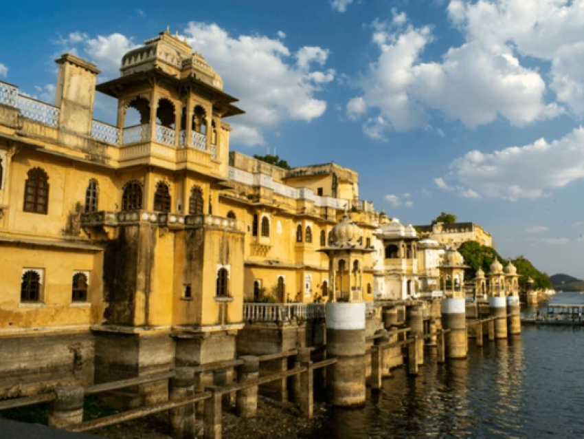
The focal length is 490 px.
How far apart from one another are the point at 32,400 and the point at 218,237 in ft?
31.7

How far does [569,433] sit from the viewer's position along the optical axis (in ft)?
74.2

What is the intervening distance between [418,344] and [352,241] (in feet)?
44.6

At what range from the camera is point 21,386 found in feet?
56.2

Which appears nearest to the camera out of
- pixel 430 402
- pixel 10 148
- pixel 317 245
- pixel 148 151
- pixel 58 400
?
pixel 58 400

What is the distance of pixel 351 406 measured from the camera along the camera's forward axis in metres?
23.0

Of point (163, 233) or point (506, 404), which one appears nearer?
point (163, 233)

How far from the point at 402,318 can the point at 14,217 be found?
31.7 metres

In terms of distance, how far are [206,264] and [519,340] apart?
147 feet

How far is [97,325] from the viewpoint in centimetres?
1966

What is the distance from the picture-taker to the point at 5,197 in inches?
694

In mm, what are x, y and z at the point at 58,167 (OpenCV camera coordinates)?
(-9444, -2100, 19859)

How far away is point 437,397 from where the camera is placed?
27891 millimetres

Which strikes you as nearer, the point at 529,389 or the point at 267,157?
the point at 529,389

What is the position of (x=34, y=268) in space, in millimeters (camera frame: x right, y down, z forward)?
(-9590, 1801, 18234)

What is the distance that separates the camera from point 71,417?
13.1m

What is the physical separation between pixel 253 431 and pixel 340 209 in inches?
953

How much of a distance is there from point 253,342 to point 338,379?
4.60 metres

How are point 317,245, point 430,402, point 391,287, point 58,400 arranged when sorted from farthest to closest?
point 391,287
point 317,245
point 430,402
point 58,400

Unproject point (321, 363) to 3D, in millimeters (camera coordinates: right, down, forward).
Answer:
(1337, 6437, 21938)

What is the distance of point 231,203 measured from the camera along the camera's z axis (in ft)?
98.5

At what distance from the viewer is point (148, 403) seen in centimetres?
1861

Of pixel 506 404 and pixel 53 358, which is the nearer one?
pixel 53 358
